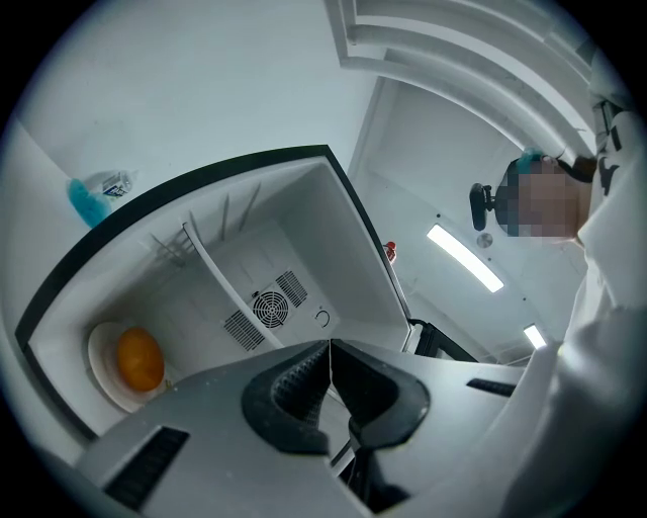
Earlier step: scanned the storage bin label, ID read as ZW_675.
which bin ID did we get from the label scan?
ZW_675
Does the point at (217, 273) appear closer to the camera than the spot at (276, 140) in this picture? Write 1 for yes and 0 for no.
1
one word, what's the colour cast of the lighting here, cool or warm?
cool
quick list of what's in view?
gripper, open white container with vents, orange object on white dish, person, ceiling lights
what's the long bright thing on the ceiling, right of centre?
a ceiling light
